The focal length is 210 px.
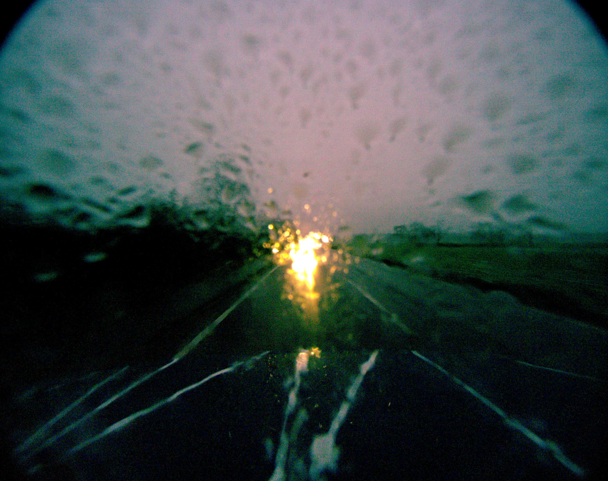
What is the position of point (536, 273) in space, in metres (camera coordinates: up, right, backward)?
(-2.50, 18.97, -17.49)

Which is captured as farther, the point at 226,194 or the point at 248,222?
the point at 248,222

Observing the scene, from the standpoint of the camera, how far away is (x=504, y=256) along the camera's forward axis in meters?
35.8

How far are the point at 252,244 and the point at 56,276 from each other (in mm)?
20343

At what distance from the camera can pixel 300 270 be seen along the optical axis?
1179cm

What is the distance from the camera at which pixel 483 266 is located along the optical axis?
2193cm

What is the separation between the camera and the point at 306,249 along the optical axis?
31754 mm

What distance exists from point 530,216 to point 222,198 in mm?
27107

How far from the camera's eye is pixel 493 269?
1963 centimetres

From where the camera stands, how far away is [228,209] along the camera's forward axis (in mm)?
29323

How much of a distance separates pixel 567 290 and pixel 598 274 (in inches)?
437

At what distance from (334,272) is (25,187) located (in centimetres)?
3644

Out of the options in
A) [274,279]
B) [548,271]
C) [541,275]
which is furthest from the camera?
[548,271]

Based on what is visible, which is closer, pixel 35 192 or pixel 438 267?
pixel 438 267

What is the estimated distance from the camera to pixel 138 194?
40.1m

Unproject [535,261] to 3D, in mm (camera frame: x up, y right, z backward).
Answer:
(-2383, 29439, -27314)

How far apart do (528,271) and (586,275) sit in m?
3.16

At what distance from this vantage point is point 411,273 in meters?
11.4

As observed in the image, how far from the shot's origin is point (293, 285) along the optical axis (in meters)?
7.86

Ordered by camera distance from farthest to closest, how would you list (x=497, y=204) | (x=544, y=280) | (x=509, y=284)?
(x=544, y=280) > (x=509, y=284) > (x=497, y=204)

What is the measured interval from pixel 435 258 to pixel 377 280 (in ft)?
88.1

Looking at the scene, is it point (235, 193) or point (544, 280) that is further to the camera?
point (235, 193)

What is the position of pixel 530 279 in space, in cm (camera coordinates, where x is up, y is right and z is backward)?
(-253, 1580, -1498)
